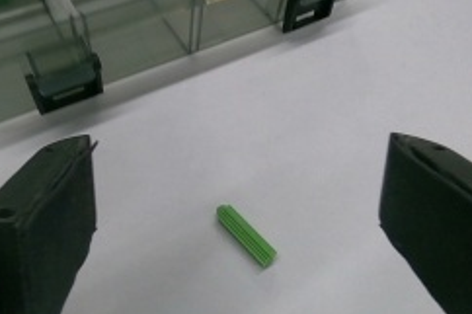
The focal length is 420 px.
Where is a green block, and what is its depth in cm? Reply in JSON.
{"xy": [233, 221], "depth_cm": 14.8}
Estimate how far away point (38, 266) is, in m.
0.07
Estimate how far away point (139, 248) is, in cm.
14.4
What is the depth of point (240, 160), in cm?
16.6
